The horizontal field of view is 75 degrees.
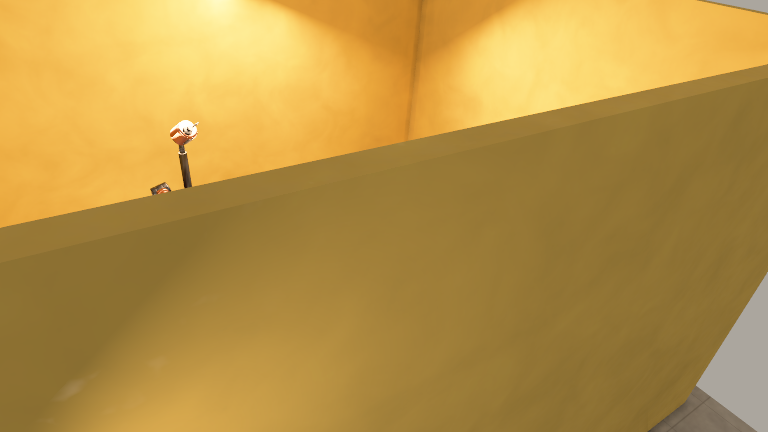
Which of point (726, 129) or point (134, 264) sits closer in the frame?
point (134, 264)

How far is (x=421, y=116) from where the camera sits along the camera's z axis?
204.99 inches

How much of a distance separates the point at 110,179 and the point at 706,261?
4044mm

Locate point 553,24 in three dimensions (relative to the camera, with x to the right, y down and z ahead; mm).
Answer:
(1222, -1380, 3598)

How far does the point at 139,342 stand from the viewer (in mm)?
745

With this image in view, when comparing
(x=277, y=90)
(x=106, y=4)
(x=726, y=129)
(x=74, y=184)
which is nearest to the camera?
(x=726, y=129)

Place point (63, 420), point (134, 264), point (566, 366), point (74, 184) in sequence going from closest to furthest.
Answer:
point (134, 264) → point (63, 420) → point (566, 366) → point (74, 184)

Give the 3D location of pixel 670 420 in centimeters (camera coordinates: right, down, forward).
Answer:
(196.1, 139.9, 341.6)

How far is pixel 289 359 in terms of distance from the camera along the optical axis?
953 mm

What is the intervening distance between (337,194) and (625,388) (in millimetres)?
2243

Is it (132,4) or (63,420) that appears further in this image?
(132,4)

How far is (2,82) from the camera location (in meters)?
3.295

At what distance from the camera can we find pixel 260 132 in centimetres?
450.1

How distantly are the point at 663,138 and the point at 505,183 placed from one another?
59.1cm

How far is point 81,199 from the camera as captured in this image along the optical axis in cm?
394.2

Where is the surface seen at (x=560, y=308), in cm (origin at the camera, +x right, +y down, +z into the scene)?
(54.2, 28.4, 153.2)

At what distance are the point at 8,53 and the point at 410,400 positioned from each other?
351.8 cm

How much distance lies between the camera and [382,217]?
89.7cm

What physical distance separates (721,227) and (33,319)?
2.263 m

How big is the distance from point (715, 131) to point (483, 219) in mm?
934

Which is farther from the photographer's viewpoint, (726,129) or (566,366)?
(566,366)

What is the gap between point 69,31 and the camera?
132.12 inches

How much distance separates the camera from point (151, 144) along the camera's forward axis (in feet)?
13.207
